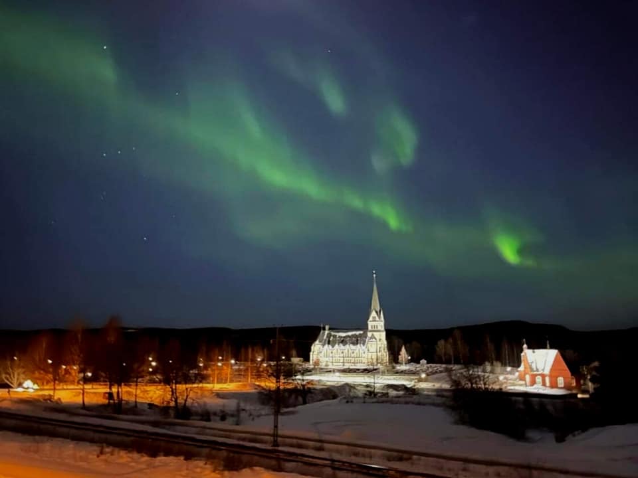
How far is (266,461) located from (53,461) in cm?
830

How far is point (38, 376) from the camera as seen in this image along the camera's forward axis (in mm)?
79938

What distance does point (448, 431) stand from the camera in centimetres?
4353

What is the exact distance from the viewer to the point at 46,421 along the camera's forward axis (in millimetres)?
34219

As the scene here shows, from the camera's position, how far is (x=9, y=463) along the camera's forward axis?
65.8 feet

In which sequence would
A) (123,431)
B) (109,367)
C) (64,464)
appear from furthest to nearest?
(109,367), (123,431), (64,464)

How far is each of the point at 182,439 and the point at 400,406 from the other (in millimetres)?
36834

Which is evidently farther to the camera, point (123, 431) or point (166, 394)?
point (166, 394)

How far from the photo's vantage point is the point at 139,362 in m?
74.2

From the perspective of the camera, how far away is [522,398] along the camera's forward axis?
59.6 metres

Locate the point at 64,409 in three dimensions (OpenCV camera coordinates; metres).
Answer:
(-21.84, 14.67, 46.78)

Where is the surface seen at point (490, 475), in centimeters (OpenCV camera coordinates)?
(710, 981, 2266)

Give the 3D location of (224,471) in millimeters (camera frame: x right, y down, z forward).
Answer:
(-3492, 8564, 20125)

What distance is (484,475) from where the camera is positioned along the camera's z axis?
22.6 meters

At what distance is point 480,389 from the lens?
53500mm

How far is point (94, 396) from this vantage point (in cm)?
6494

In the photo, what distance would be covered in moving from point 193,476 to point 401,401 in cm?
4971

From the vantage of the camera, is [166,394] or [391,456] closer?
[391,456]

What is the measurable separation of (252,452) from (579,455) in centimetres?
1826

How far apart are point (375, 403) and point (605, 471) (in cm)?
3973

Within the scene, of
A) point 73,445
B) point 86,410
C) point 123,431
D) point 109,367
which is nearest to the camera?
point 73,445

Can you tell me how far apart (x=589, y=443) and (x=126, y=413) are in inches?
1608

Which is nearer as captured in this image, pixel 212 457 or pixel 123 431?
pixel 212 457
